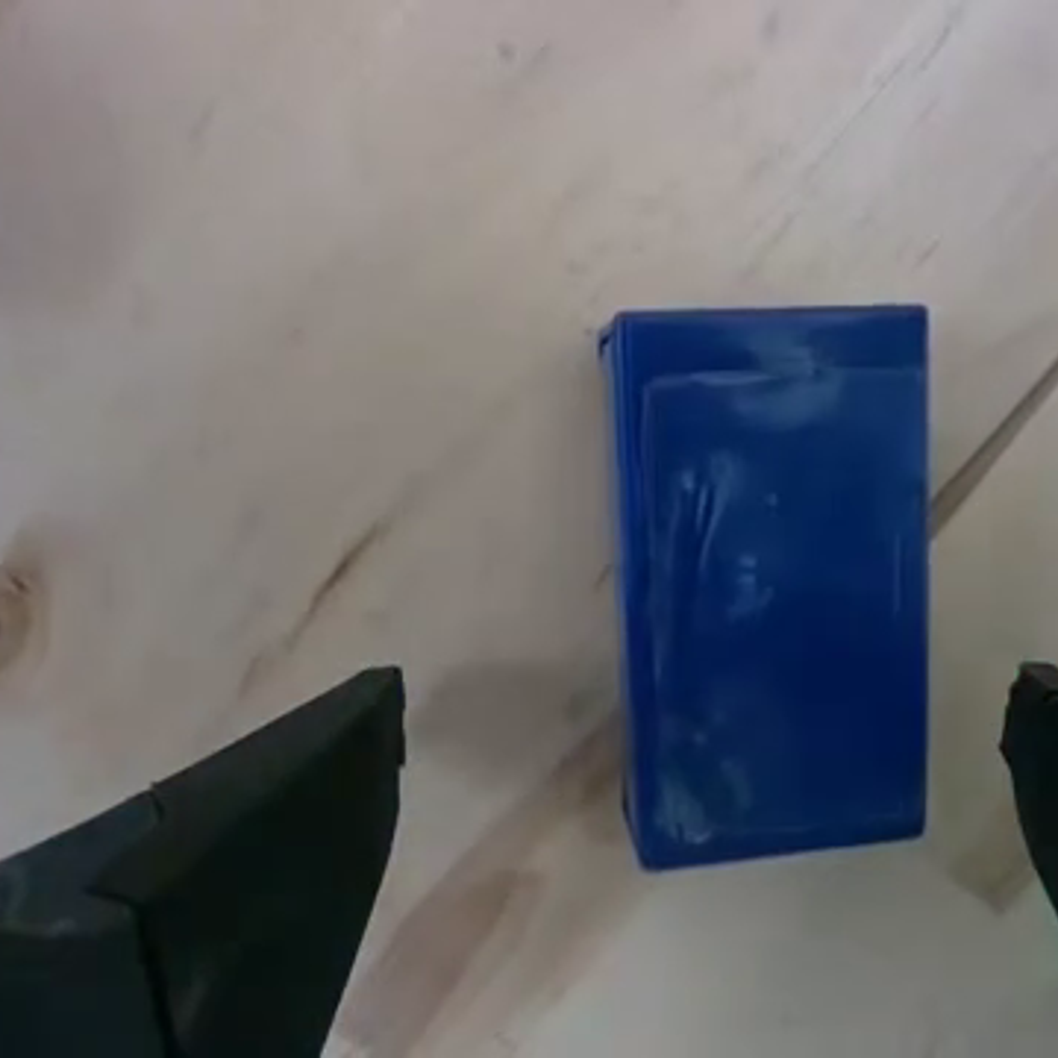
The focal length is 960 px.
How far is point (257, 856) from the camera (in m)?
0.07
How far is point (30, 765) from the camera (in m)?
0.11
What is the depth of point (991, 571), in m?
0.12
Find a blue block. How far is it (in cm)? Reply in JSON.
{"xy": [768, 398], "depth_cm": 9.8}
